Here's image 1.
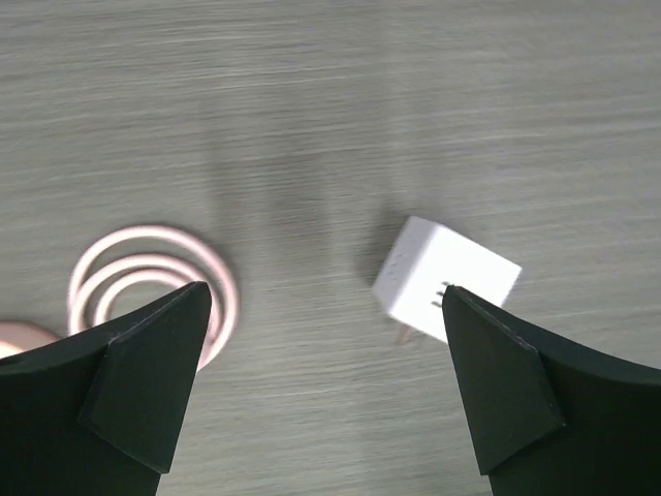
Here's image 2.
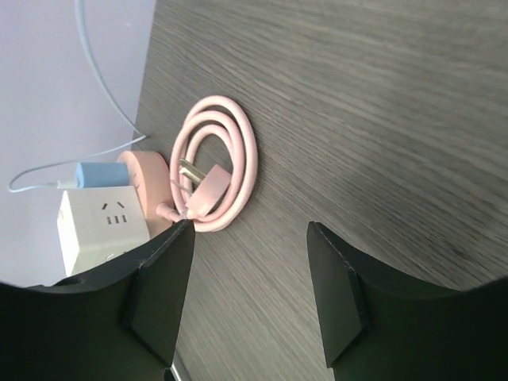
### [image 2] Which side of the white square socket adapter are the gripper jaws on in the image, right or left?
right

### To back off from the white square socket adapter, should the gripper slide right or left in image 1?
left

